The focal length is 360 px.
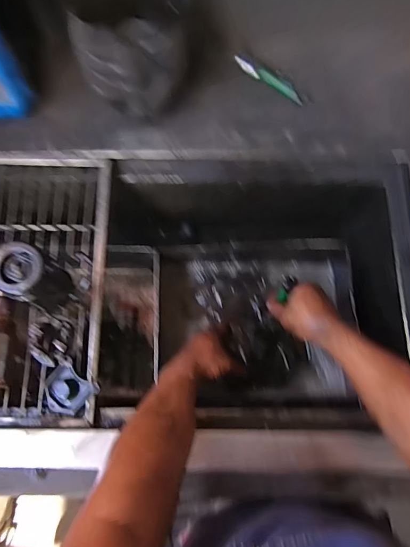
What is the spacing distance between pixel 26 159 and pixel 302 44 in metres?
0.492

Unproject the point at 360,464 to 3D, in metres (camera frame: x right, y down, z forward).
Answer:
(0.202, 0.250, 0.453)

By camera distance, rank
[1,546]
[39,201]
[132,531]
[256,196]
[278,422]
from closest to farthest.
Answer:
[132,531], [278,422], [39,201], [256,196], [1,546]

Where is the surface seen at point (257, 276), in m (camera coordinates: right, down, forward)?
(0.102, 0.011, 0.725)

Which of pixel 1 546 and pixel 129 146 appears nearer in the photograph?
pixel 129 146

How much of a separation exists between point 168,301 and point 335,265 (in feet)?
1.098

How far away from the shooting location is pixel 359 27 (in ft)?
2.070

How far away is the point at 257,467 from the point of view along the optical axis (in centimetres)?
45.8

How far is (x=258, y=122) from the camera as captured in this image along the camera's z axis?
64.1 cm

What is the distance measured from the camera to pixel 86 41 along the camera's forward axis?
0.515 m

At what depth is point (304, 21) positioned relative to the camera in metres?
0.636

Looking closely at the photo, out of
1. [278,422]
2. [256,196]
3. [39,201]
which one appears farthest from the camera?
[256,196]

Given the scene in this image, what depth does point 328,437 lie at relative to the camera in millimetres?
479

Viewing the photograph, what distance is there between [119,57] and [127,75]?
24 millimetres

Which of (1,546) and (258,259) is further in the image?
(1,546)

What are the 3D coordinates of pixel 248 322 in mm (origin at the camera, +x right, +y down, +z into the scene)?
(82, 98, 689)

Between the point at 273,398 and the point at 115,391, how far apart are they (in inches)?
11.92

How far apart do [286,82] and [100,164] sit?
0.342m

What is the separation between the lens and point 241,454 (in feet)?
1.521

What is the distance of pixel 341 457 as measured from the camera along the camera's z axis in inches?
18.07

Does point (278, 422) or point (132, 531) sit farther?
point (278, 422)

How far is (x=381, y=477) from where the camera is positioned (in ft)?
1.454

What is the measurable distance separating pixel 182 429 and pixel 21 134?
21.33 inches
